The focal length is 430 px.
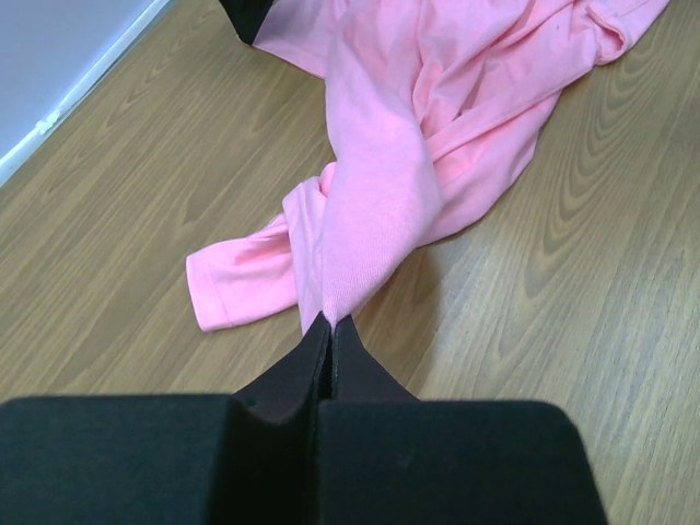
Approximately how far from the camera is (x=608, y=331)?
0.872 feet

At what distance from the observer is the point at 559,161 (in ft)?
1.06

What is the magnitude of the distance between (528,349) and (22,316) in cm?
41.1

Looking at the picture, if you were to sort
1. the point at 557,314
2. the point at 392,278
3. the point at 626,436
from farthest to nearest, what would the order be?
the point at 392,278 > the point at 557,314 > the point at 626,436

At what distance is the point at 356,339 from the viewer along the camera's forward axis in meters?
0.12

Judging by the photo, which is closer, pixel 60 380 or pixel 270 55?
pixel 60 380

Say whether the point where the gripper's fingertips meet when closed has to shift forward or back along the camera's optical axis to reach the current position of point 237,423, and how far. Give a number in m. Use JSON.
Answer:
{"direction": "back", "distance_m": 0.113}

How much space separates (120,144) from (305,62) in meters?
0.21

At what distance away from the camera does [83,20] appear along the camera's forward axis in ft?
1.61

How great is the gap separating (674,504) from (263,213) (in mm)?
329

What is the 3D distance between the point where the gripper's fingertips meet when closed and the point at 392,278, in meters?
0.17

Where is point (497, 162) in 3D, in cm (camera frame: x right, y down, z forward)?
(10.7, -7.9, 31.6)

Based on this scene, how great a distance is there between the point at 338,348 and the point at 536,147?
294 millimetres

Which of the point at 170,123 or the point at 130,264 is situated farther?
the point at 170,123

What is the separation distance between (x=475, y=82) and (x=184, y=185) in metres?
0.27

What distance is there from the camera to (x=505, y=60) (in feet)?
1.19

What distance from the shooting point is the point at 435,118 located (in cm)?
33.9

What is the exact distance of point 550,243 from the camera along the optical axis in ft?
0.98

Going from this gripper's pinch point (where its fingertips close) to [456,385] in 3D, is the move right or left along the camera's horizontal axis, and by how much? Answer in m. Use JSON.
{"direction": "right", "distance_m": 0.071}

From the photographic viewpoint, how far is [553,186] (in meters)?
0.32

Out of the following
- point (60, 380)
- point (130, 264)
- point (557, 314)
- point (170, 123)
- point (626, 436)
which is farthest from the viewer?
point (170, 123)

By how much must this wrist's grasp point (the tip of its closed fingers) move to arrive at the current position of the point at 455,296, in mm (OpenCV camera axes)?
(76, 3, 146)

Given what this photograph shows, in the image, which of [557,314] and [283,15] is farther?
[283,15]

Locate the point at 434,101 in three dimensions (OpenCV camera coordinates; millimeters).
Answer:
(66, -135, 343)

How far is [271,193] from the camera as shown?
0.37 meters

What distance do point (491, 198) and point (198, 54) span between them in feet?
1.21

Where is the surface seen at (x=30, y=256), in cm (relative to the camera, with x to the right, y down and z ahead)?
(-30.3, -1.1, 39.7)
